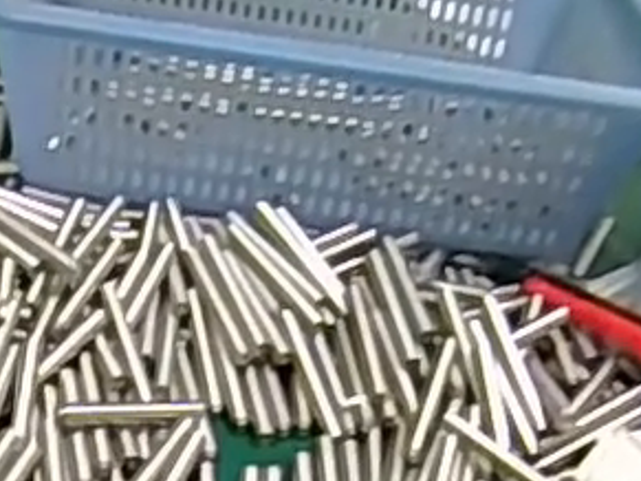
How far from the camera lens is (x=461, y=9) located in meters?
0.78

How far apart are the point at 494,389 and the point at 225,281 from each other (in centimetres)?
11.4

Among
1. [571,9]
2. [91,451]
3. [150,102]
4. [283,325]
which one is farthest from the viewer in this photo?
[571,9]

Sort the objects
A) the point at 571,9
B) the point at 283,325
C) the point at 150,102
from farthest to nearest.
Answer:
the point at 571,9 > the point at 150,102 > the point at 283,325

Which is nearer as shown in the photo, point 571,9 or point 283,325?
point 283,325

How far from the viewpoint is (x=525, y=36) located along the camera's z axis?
2.520ft

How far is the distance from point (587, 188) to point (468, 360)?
0.333ft

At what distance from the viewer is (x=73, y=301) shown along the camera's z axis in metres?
0.53

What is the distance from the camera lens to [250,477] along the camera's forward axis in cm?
50.2

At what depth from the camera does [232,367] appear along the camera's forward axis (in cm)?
54.4

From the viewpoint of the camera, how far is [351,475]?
1.676 ft

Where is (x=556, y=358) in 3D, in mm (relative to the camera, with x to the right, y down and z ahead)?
(95, 49, 590)

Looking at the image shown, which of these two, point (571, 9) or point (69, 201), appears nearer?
point (69, 201)

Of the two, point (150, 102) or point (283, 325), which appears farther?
point (150, 102)

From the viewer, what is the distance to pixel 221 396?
53.3 centimetres

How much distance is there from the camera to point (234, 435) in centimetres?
52.6

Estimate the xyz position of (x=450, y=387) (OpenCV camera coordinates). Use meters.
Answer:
(0.049, 0.057, 0.547)

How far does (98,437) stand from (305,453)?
0.257 feet

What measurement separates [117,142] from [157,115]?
0.075ft

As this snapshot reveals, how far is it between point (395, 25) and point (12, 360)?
36.5cm

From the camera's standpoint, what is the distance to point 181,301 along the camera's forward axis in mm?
558

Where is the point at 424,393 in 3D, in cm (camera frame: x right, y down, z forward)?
(3.9, 5.8, 53.9)

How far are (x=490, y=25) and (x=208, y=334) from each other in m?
0.30
